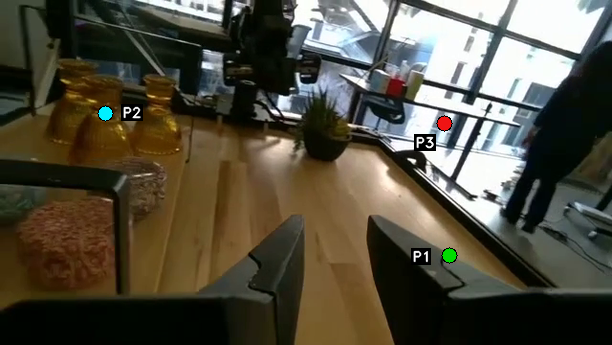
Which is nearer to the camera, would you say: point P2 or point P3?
point P2

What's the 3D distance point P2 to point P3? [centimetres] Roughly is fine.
roughly 461 centimeters

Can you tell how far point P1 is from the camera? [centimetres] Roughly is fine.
roughly 7 centimeters

